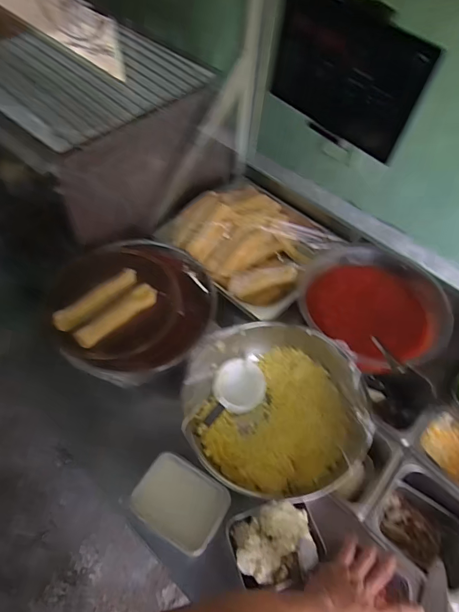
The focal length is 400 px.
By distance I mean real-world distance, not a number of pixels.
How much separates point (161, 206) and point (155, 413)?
46.1 cm

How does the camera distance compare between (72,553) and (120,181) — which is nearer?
(120,181)

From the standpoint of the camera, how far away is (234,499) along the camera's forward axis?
0.63 meters

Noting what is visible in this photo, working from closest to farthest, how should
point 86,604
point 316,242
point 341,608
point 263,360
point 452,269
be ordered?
1. point 341,608
2. point 263,360
3. point 316,242
4. point 86,604
5. point 452,269

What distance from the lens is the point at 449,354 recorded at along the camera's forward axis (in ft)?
2.73

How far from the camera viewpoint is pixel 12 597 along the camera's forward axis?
120.6 cm

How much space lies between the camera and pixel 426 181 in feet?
6.29

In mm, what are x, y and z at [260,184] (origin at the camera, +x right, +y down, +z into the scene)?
(82, -326, 1074)

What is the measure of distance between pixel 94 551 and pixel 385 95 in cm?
143.2

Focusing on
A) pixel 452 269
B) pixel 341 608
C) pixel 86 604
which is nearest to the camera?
pixel 341 608

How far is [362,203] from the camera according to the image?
85.43 inches

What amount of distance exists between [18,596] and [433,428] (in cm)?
128.6

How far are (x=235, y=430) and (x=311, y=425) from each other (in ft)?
0.45

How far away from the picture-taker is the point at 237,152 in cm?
100.3

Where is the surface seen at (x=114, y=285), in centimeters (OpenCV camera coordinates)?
(-21.1, -3.8, 73.5)

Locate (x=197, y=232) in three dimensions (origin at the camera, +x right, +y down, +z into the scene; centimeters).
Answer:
(-7.2, -16.4, 89.7)

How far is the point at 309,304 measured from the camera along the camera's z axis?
0.84 m

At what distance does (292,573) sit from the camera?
0.58 m

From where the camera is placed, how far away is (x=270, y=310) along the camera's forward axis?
84.0cm

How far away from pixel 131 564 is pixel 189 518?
85.6 cm

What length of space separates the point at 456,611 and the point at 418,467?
203mm

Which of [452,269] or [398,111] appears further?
[452,269]

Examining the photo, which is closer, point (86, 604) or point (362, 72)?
point (362, 72)
